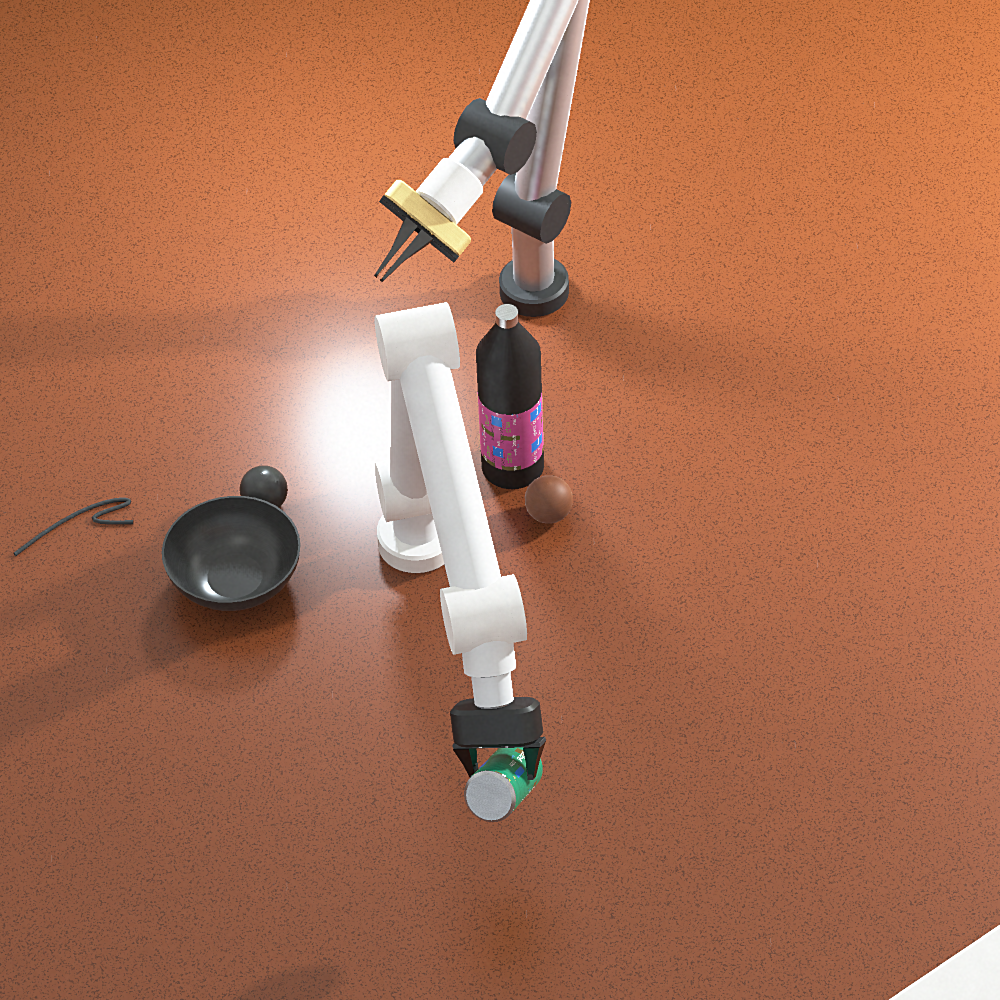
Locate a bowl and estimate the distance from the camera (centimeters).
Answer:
[231,552], 462.7 centimeters

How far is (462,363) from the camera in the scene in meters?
4.852

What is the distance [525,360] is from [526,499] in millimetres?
215

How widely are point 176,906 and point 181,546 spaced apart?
1.865 feet

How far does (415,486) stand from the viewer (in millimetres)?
4468

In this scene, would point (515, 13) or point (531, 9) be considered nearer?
point (531, 9)

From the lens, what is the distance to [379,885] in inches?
168.05

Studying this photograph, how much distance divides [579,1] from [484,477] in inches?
26.47

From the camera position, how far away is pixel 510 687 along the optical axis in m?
4.109

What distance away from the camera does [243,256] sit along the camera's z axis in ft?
16.424

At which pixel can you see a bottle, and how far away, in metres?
(510, 402), 4.557 metres

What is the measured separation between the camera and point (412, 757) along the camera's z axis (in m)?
4.398

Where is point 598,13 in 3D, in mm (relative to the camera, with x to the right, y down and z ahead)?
(156, -772, 5336)

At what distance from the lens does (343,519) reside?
4.666 m

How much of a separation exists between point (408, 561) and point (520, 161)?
22.21 inches

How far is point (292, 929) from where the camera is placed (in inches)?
166.50

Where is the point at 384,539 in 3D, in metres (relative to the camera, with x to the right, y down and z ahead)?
(-0.158, 0.054, 4.595)

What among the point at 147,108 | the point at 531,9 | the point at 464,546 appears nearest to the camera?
the point at 464,546

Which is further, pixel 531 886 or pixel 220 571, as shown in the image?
pixel 220 571
